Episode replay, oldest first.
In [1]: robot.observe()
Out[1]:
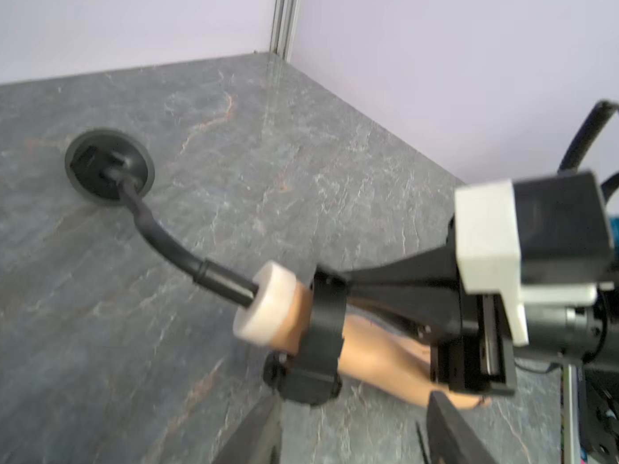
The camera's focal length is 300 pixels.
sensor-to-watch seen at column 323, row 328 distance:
0.16 meters.
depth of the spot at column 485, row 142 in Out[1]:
0.55 meters.
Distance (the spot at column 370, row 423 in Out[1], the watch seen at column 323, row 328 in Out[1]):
0.14 meters.
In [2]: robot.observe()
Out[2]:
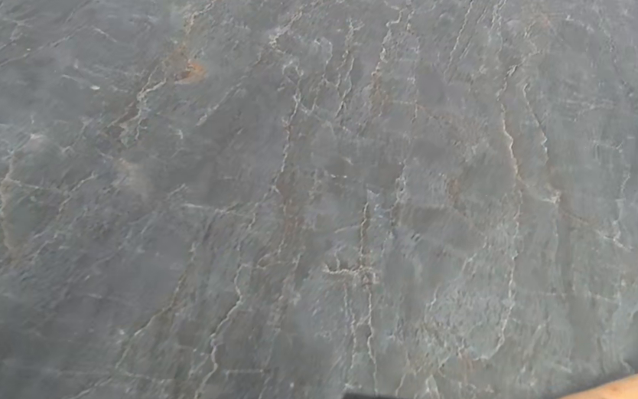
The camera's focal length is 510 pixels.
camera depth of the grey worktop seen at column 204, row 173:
0.25 meters.
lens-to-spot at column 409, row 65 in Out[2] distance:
0.32 meters.
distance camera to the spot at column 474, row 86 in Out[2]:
0.32 meters.
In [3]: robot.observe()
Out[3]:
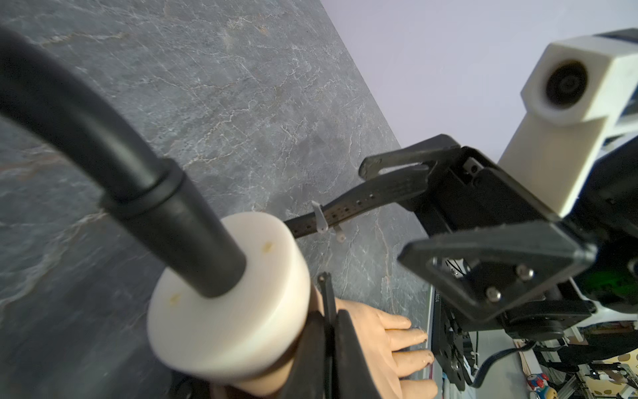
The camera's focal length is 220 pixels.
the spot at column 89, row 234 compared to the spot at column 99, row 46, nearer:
The spot at column 89, row 234.
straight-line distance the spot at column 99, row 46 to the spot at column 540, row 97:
0.25 meters.
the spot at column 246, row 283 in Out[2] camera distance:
0.21 meters.
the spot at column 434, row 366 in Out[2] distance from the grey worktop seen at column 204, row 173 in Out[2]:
0.13 meters.
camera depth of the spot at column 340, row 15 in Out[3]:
0.53 meters.
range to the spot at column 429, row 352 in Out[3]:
0.23 meters.
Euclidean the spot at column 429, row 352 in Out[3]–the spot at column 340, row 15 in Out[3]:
0.63 meters.
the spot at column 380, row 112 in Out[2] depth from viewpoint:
0.29 meters.
